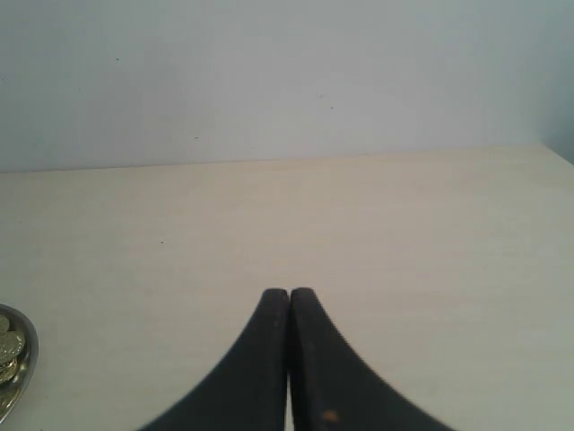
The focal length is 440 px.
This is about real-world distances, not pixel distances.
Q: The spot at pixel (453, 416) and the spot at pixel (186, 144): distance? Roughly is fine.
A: Roughly 495 millimeters.
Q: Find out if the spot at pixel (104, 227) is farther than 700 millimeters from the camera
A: No.
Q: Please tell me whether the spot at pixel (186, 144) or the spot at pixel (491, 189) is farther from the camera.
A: The spot at pixel (186, 144).
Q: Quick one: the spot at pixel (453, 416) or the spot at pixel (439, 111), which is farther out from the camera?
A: The spot at pixel (439, 111).
